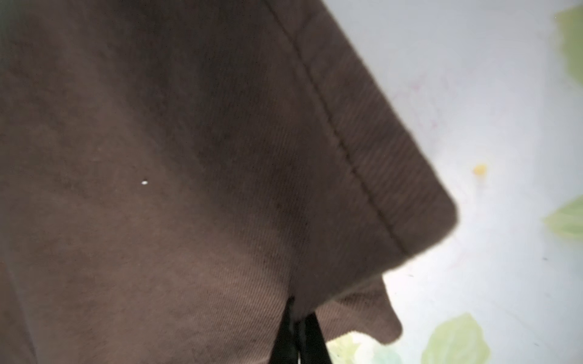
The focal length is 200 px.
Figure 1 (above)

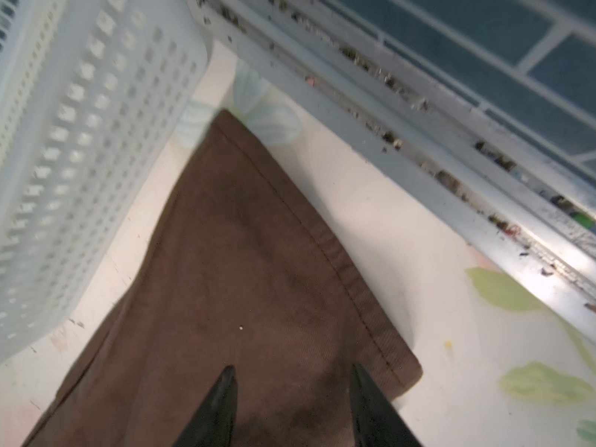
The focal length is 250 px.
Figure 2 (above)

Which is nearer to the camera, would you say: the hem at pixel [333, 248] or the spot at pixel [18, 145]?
spot at pixel [18, 145]
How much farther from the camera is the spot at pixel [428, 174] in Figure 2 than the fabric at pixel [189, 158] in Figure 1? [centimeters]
8.8
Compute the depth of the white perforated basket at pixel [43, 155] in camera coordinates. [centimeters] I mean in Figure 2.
12.0
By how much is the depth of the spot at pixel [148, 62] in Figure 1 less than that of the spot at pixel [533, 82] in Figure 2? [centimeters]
6.0
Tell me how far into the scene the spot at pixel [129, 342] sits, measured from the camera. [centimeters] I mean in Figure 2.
20.4
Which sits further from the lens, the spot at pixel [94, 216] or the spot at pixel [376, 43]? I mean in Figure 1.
spot at pixel [94, 216]
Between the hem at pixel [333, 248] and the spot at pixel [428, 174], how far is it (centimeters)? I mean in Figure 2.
8.2
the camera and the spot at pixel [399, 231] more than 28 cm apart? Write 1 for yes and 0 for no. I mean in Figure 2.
0
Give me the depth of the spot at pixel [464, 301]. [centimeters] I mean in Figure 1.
9.9
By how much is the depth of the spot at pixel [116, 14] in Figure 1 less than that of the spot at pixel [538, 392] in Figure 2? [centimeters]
7.4
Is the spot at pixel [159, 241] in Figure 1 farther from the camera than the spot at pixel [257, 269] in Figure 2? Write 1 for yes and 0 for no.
0
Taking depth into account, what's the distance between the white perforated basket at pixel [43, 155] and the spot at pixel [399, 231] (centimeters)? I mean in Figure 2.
20.1
